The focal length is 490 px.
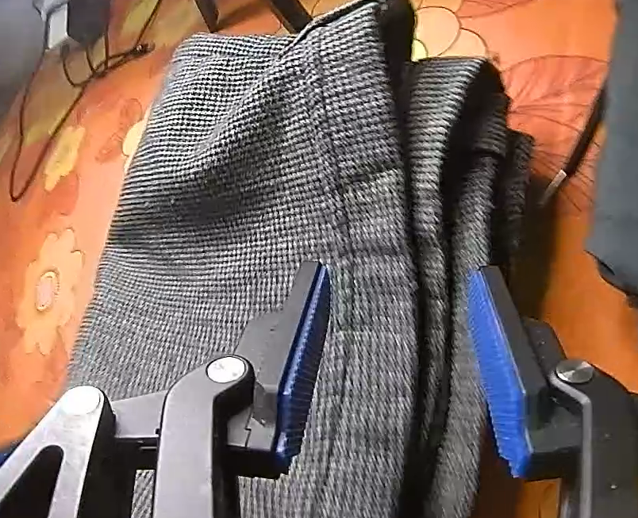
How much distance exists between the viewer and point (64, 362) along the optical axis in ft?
1.049

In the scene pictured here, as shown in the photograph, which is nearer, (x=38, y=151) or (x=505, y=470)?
(x=505, y=470)

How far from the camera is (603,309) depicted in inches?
6.61

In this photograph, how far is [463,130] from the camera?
0.512 feet

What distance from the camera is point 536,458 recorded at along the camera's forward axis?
0.212ft

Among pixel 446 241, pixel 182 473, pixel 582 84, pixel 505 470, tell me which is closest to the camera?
pixel 182 473

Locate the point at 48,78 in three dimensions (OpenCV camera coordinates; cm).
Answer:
(-37.2, -21.6, 55.7)

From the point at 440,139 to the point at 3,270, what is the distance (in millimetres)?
457

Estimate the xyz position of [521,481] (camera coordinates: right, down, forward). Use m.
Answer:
(0.072, 0.089, 0.164)

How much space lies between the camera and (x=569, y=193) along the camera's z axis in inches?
7.44

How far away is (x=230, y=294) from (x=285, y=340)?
0.091 m

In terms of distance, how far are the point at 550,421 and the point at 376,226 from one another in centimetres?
9.0

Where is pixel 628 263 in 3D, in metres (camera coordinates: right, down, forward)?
(0.091, 0.005, 0.126)

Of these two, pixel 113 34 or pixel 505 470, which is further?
pixel 113 34

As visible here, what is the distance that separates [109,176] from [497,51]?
29.8 centimetres

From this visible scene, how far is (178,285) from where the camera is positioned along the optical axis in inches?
7.66

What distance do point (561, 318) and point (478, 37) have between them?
159 millimetres

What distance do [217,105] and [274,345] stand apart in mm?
148

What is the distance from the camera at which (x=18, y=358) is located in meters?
0.358

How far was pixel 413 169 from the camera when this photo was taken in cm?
15.0

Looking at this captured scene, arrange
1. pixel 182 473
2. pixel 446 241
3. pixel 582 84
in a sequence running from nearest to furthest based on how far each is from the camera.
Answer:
pixel 182 473 → pixel 446 241 → pixel 582 84

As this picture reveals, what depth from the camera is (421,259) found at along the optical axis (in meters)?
0.147

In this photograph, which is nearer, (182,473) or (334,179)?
(182,473)
